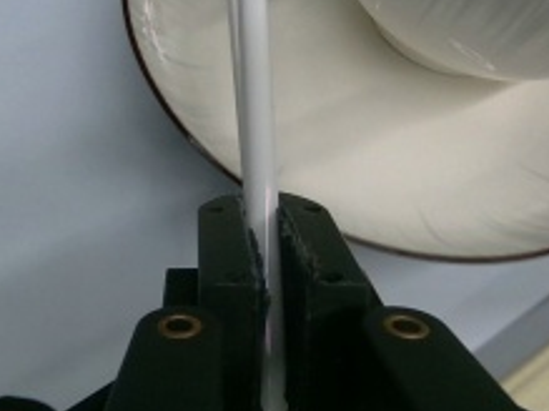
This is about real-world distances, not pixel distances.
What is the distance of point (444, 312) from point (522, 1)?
0.091 meters

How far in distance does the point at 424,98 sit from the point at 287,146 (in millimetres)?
56

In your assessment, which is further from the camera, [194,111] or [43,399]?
[194,111]

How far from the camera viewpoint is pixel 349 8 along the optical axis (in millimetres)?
206

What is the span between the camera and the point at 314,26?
0.200 meters

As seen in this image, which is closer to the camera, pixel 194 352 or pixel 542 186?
pixel 194 352

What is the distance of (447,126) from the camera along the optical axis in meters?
0.195

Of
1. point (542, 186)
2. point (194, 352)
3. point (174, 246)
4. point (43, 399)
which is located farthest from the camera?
point (542, 186)

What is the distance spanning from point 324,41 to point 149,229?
93mm

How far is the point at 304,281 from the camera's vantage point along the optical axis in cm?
7.8

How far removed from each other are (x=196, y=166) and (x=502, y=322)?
0.107 m

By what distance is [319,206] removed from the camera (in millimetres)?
100

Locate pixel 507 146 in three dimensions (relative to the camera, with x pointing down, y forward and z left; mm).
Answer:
(-20, 195, -78)

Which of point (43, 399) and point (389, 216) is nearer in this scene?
point (43, 399)

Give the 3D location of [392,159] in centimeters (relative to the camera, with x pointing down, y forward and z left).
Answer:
(-1.5, 18.4, -3.8)

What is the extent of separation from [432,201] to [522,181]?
32 millimetres

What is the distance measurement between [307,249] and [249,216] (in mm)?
18

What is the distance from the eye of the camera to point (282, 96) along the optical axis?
7.27 inches

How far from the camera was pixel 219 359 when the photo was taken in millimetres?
62

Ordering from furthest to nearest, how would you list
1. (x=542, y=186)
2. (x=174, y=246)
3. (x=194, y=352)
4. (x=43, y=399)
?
(x=542, y=186), (x=174, y=246), (x=43, y=399), (x=194, y=352)

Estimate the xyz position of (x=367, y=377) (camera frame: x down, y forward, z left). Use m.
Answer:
(0.022, 0.070, -0.011)

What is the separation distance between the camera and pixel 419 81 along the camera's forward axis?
0.200 metres

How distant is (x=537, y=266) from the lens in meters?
0.190
